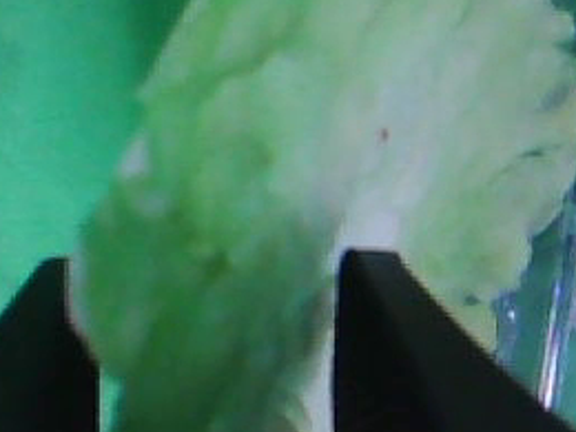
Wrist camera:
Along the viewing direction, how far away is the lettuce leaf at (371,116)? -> 12.1 centimeters
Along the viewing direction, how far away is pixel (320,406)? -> 12.5 centimeters
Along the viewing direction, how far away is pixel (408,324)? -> 10.3 centimeters
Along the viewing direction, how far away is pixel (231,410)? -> 11.5 centimeters
